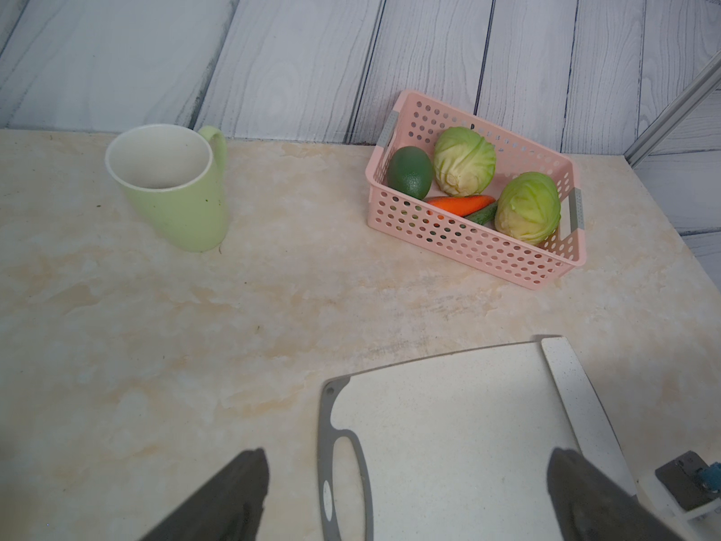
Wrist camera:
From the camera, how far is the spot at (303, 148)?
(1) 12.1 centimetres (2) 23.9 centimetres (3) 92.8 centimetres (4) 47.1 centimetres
4
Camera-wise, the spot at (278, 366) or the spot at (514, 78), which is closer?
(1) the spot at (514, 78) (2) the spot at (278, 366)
2
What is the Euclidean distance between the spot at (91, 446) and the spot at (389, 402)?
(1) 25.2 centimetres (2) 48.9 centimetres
1
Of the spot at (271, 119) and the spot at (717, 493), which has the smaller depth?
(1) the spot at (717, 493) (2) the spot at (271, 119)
1
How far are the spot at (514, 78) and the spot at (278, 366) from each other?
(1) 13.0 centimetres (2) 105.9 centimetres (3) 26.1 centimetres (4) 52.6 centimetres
4
